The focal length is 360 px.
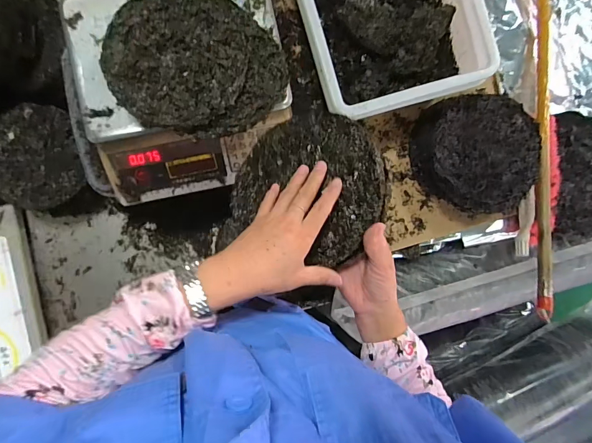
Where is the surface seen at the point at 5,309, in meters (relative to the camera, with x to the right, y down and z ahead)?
(-0.598, 0.181, 0.724)

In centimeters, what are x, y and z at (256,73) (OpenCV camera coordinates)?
(-5.8, -21.6, 53.0)

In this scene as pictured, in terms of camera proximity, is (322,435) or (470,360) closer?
(322,435)

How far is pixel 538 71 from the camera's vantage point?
764 millimetres

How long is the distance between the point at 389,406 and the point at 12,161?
0.791m

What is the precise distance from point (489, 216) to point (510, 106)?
0.683 feet

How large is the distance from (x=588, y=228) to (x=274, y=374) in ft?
2.604

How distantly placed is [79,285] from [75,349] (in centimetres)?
56.2

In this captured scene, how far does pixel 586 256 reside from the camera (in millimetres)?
802

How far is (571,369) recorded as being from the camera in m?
1.056

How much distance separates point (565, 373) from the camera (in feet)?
3.436

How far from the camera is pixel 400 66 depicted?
0.632 meters

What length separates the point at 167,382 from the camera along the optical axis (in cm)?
26.9

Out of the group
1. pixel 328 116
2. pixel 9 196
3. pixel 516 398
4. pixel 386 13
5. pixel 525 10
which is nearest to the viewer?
pixel 328 116

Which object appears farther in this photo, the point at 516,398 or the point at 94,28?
the point at 516,398

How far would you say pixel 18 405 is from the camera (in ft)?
0.921

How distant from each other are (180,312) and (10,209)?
2.144ft

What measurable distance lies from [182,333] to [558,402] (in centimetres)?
115.5

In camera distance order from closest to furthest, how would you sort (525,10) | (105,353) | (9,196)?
(105,353)
(9,196)
(525,10)

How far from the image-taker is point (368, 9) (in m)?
0.606

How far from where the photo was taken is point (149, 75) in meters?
0.489

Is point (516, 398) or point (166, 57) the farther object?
point (516, 398)

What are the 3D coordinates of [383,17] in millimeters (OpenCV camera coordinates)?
(144, -340, 614)
